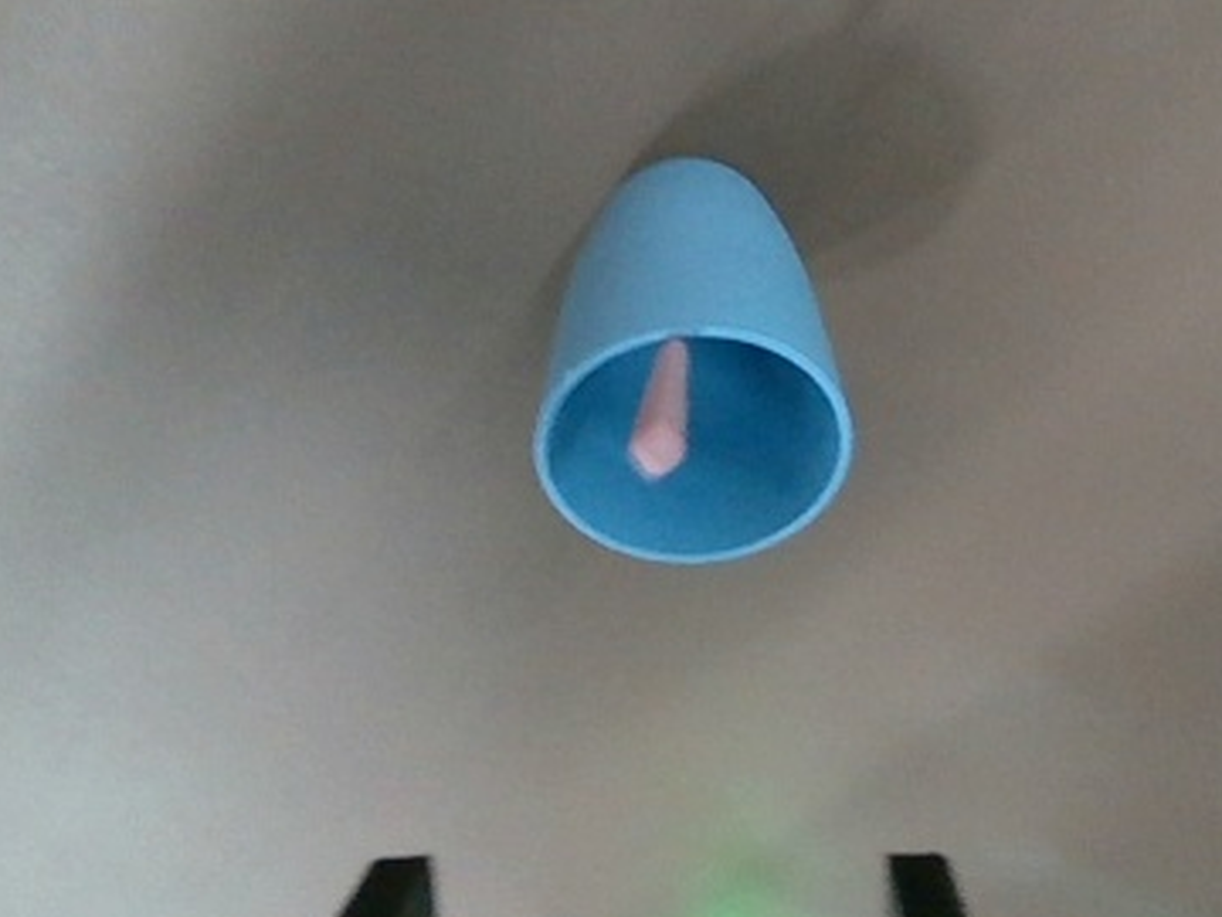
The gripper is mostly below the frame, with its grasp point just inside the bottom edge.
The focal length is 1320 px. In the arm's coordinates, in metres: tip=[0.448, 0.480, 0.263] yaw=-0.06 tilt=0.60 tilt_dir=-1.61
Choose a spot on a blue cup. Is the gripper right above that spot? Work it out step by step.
Blue cup: at (690, 256)
Where the gripper would land: (682, 27)
Offset right in the image ~ 0.002 m
Offset up in the image ~ -0.027 m
Image right, in the arm's axes = (cos(yaw), sin(yaw)) = (cos(-0.06), sin(-0.06)) = (0.998, -0.060)
Image up, in the arm's axes = (-sin(yaw), cos(yaw)) = (0.060, 0.998)
Move = offset right * image right + offset up * image up = 0.002 * (0.998, -0.060) + (-0.027) * (0.060, 0.998) = (0.000, -0.027) m
Target = tip + move = (0.448, 0.480) + (0.000, -0.027) = (0.448, 0.453) m
Distance to move = sqrt(0.000**2 + (-0.027)**2) = 0.027 m
Lined up (within 0.02 m)? 0.027 >= 0.02, so no
